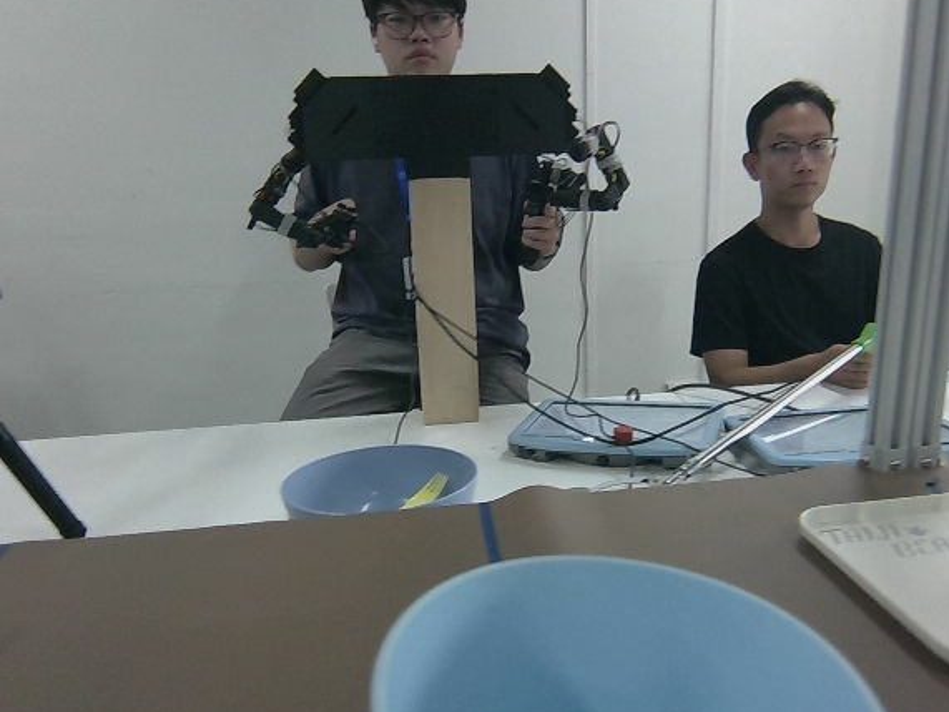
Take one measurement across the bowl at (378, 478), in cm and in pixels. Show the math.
True size ~ 19.6 cm
Opposite edges: (281, 489), (476, 468)
Size in pixels = sqrt((476 - 281)**2 + (489 - 468)**2) = 196 px
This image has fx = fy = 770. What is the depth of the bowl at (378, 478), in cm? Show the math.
Distance from the camera = focal length * true size / size in pixels = 770 * 19.6 / 196 = 77.0 cm
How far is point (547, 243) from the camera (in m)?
1.459
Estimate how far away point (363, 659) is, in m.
0.466
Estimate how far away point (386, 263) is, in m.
1.559
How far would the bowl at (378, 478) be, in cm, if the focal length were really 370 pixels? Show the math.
Distance from the camera = focal length * true size / size in pixels = 370 * 19.6 / 196 = 37.0 cm
